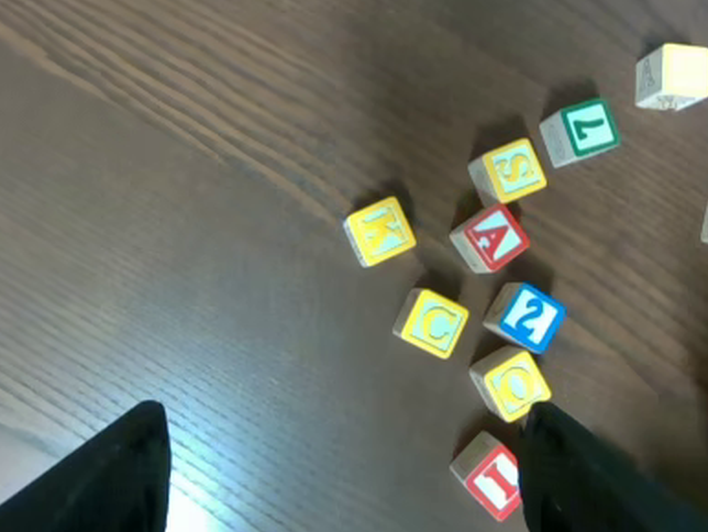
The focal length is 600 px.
[INFO] fingertips to the yellowish block located at <508, 378> along approach axis: 0.186 metres
[INFO] end effector tip to the yellow-faced block located at <378, 232> distance: 0.237 metres
[INFO] measured depth of the yellowish cube located at <508, 177>: 0.337 metres
[INFO] the yellowish block located at <508, 378> lateral side: Right
